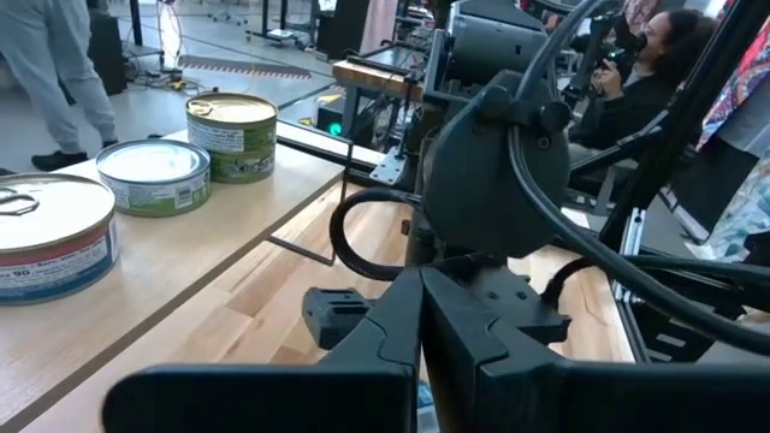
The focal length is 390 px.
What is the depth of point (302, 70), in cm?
454.0
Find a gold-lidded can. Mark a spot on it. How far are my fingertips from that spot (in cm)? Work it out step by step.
Where the fingertips would meet: at (423, 288), depth: about 11.0 cm
Gold-lidded can: at (231, 118), depth: about 36.4 cm
Ahead = object depth - fingertip depth = 36.4 - 11.0 = 25.4 cm
Right of the fingertips: about -15.6 cm
Down from the fingertips: about -11.4 cm
Straight-line distance = sqrt(ahead^2 + right^2 + down^2) = sqrt(25.4^2 + (-15.6)^2 + (-11.4)^2) = 31.9 cm
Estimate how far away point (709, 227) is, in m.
2.941
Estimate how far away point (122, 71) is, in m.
3.164
